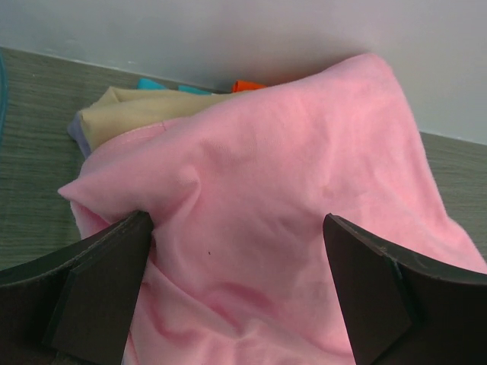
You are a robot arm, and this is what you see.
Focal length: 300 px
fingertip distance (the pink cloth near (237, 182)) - 1.9 cm
